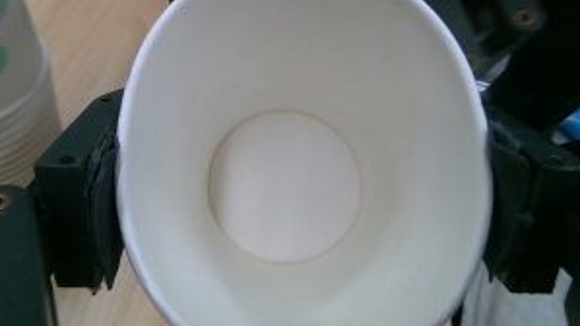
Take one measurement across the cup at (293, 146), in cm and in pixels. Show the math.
Actual span ≈ 7.0 cm
Opposite edges: (121, 146), (483, 146)
Apparent span = 483 - 121 = 362 px
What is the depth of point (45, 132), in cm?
20.0
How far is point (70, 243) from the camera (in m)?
0.072
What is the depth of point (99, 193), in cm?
7.4
